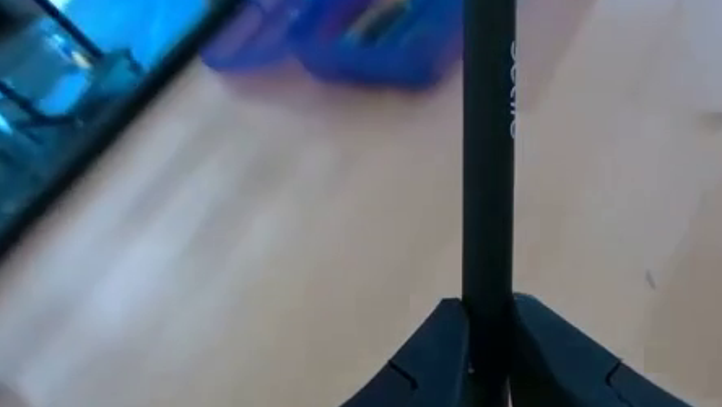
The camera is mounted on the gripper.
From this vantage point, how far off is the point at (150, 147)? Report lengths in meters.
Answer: ~0.484 m
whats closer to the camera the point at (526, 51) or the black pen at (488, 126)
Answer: the black pen at (488, 126)
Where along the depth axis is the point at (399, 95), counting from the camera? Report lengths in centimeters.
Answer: ~36.1 cm
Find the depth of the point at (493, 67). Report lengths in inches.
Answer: ~3.4 in
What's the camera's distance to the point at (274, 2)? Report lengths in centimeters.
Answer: ~56.2 cm
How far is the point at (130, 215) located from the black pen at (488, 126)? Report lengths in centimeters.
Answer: ~38.6 cm
